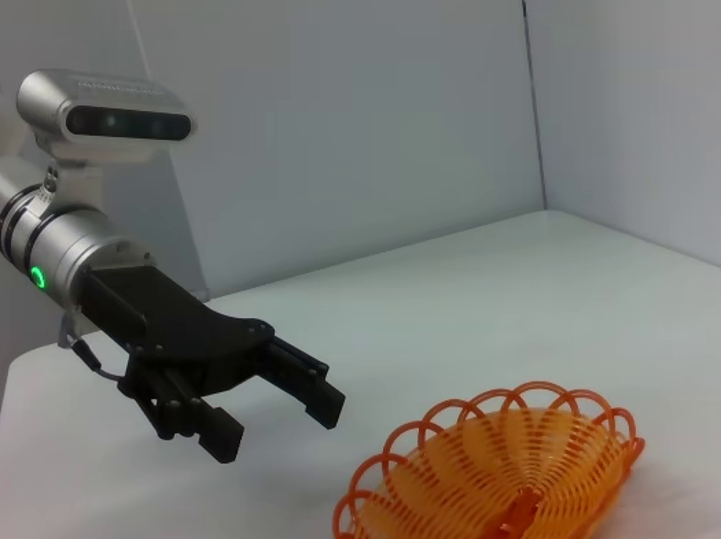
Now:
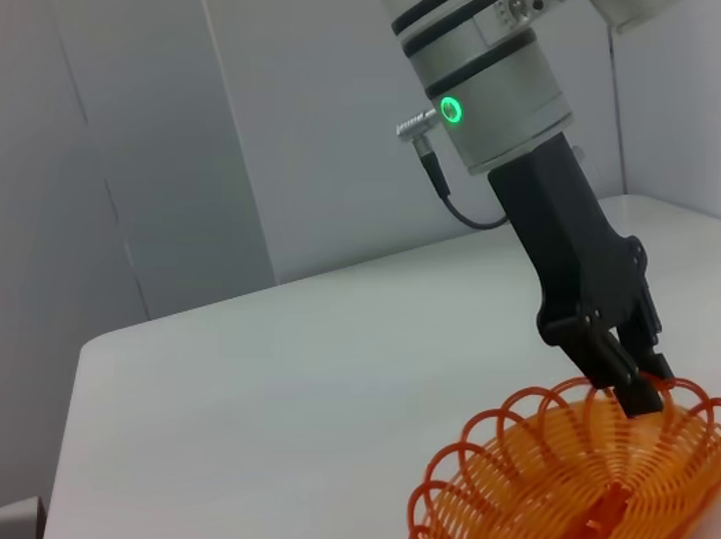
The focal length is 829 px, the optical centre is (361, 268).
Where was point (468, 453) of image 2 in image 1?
[392, 463]
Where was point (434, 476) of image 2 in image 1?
[359, 486]
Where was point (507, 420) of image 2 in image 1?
[428, 431]
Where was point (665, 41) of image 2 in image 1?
[581, 68]
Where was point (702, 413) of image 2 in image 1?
[605, 422]
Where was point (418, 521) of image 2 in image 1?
[343, 529]
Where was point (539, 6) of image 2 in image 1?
moved
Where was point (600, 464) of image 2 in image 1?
[515, 470]
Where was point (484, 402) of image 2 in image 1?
[409, 413]
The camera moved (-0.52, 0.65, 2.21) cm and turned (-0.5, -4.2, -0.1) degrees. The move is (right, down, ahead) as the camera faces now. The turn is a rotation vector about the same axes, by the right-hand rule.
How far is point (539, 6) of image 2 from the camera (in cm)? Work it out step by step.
Same point in image 1: it moved, so can't triangulate
Depth by eye: about 38.2 cm
